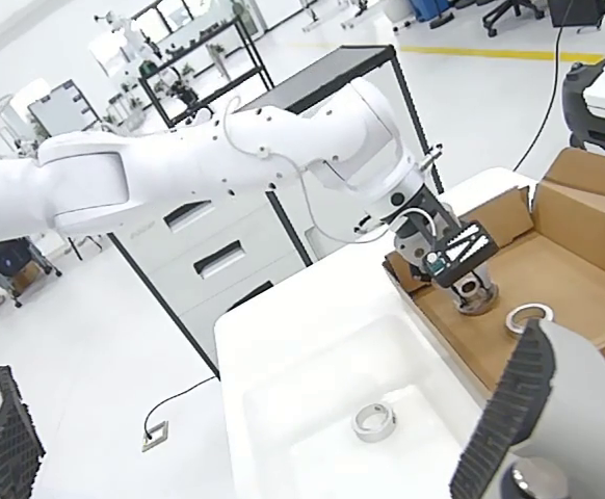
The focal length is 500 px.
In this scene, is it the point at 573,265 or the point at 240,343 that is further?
the point at 240,343

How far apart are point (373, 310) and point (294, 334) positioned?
137 millimetres

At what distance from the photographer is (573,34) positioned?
346.0cm

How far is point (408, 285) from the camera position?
0.720 m

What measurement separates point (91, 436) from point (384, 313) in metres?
2.180

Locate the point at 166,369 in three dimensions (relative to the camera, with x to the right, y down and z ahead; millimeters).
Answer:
(-737, 627, 2513)

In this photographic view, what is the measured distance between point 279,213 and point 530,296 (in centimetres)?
67.1

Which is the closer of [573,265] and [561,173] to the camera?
[573,265]

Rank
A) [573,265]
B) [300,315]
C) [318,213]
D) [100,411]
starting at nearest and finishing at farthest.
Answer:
[573,265], [300,315], [318,213], [100,411]

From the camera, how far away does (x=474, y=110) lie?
3.265 metres

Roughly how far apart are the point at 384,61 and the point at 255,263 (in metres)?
0.520

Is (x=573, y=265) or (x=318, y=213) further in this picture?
(x=318, y=213)

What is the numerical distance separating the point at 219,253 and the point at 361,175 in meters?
0.693

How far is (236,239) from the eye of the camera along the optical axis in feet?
3.864

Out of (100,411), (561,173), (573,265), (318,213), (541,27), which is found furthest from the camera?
(541,27)

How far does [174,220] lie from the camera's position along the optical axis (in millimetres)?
1129

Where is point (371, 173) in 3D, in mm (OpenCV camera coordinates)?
(69, -80, 572)

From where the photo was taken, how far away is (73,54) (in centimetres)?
621.9

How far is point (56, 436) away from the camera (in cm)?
252.2

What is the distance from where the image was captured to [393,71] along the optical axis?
1.136m

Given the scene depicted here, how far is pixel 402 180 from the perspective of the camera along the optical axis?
563 millimetres

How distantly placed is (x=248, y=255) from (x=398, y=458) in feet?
2.531

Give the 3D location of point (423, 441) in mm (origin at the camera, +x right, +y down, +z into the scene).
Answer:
(121, 199, 498)
